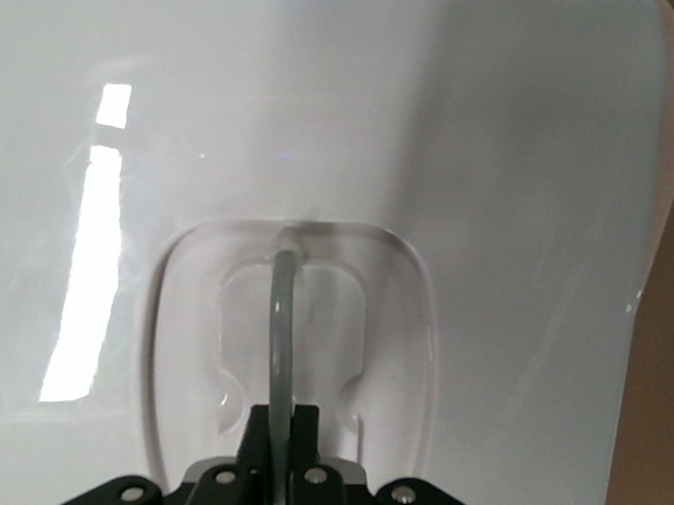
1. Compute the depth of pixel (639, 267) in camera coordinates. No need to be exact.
0.24 metres
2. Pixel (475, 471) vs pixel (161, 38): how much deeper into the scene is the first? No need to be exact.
0.05 metres
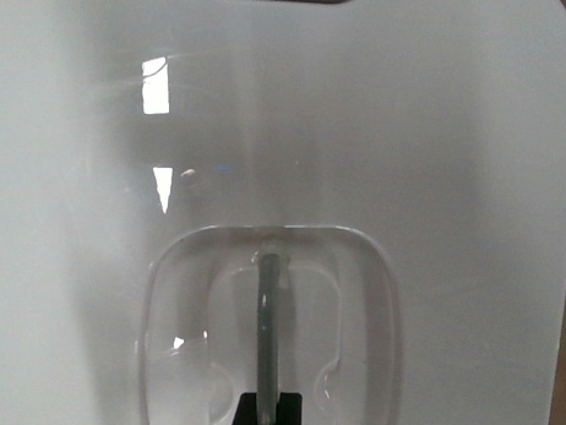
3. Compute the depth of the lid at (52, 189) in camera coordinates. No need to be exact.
0.21 metres
